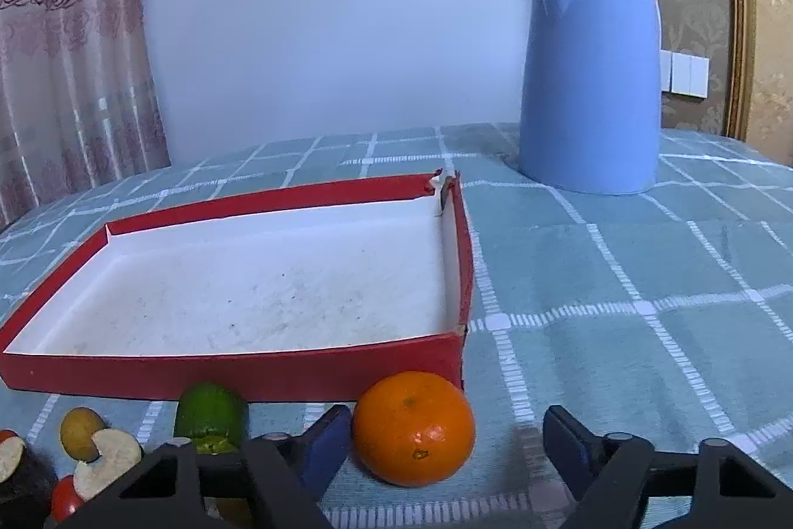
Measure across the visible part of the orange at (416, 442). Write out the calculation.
Physical span ≈ 4.2 cm
Opposite edges: (399, 373), (427, 484)
Span in the image = √((427 − 399)² + (484 − 373)²) = 114 px
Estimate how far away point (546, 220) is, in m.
0.339
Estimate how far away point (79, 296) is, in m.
0.277
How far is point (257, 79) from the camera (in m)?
1.014
